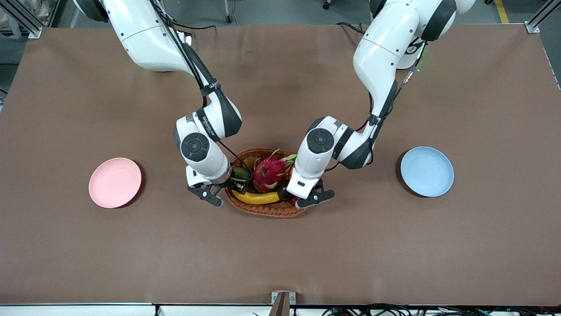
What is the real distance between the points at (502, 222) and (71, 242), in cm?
155.3
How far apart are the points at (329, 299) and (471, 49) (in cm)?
124.4
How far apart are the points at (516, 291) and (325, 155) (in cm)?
84.5
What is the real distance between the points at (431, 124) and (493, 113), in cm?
27.5
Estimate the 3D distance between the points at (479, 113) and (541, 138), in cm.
24.6
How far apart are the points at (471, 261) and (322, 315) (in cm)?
54.6
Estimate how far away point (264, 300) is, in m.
0.962
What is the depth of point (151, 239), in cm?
104.0
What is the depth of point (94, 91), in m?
1.262
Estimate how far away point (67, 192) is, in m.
1.102
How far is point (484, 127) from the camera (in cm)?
117.8
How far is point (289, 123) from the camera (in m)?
1.196
